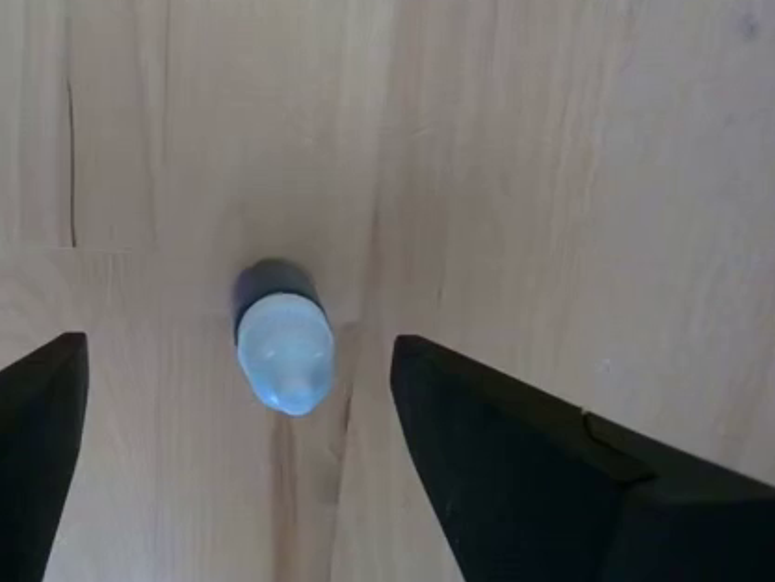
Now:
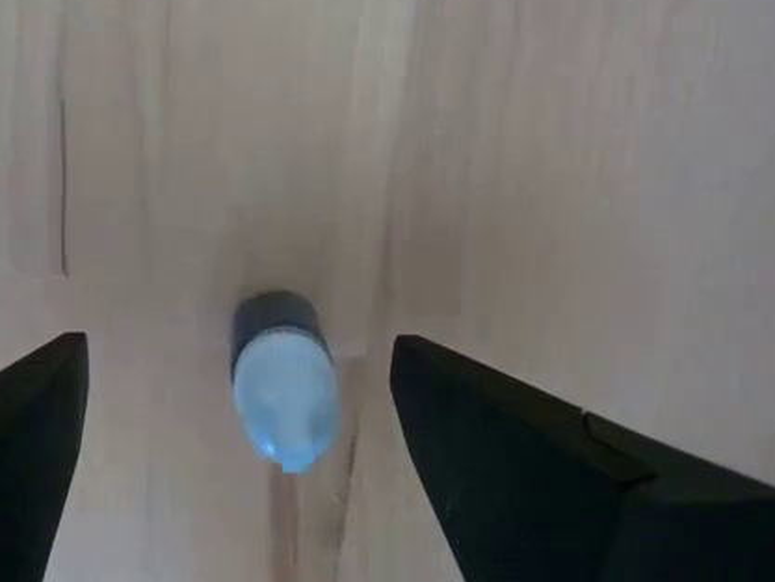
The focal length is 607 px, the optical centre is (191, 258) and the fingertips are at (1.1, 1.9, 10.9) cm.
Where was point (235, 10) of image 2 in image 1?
[232, 5]
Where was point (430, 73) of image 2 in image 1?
[414, 68]
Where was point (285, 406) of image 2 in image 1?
[285, 362]
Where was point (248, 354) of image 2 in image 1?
[250, 316]
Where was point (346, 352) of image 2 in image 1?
[341, 317]
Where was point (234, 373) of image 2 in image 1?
[237, 335]
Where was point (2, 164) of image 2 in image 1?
[14, 145]
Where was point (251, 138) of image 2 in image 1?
[249, 123]
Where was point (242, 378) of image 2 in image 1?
[245, 338]
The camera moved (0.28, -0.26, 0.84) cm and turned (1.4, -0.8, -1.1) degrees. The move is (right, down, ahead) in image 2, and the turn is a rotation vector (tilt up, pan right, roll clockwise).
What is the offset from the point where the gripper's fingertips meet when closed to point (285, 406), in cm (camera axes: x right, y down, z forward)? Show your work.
Match in image 1: (285, 362)
Lens distortion: small
Corrected for the turn = (285, 362) rotated by (-1.4, 0.8, 1.1) degrees = (292, 379)
Parallax in y = 379 - 406 = -27 px
Pixels from centre = 379 - 258 = 121 px
Depth = (focal length · move down - pixels from centre · move ahead) / parallax = (607 · (-0.26) - 121 · 0.84) / (-27) = (-157.82 - 101.64) / (-27) = -259.46 / (-27) = 9.6 cm
Right of the camera = (x - centre x) · depth / focal length = (285 - 191) · 9.6 / 607 = 1.5 cm
Down from the camera = (y - centre y) · depth / focal length = (406 - 258) · 9.6 / 607 = 2.3 cm
From the fingertips = (right, down, depth) - fingertips = (1.5, 2.3, 9.6) - (1.1, 1.9, 10.9) = (0.4, 0.4, -1.3) cm
Between the fingers? yes
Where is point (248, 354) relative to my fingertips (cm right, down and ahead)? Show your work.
Match in image 1: (250, 316)
Lens distortion: small
Corrected for the turn = (250, 316) rotated by (-1.4, 0.8, 1.1) degrees = (257, 332)
Parallax in y = 332 - 354 = -22 px
Pixels from centre = 332 - 258 = 74 px
Depth = (focal length · move down - pixels from centre · move ahead) / parallax = (607 · (-0.26) - 74 · 0.84) / (-22) = (-157.82 - 62.16) / (-22) = -219.98 / (-22) = 10.0 cm
Right of the camera = (x - centre x) · depth / focal length = (248 - 191) · 10.0 / 607 = 0.9 cm
Down from the camera = (y - centre y) · depth / focal length = (354 - 258) · 10.0 / 607 = 1.6 cm
From the fingertips = (right, down, depth) - fingertips = (0.9, 1.6, 10.0) - (1.1, 1.9, 10.9) = (-0.2, -0.3, -0.9) cm
Between the fingers? yes
